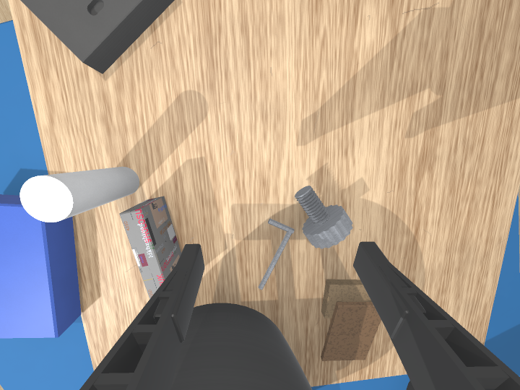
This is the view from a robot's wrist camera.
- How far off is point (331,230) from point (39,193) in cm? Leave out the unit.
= 17
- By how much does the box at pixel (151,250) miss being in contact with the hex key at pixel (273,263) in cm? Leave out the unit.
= 6
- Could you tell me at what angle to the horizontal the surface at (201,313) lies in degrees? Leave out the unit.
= 76
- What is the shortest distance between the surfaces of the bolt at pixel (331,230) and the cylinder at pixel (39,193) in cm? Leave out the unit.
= 13
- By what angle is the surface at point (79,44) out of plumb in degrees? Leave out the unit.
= 90
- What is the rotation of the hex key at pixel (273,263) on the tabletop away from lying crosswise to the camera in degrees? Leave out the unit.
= 64
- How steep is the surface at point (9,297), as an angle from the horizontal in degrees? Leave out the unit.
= 0
